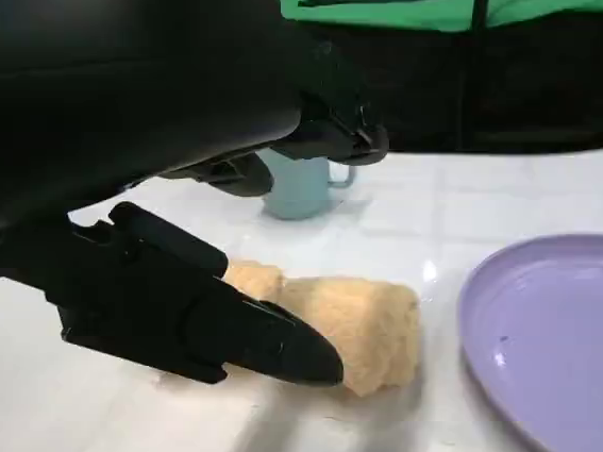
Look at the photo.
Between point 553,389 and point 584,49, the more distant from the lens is point 584,49.
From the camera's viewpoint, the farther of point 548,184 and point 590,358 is point 548,184.
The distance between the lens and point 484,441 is 21.1 cm.
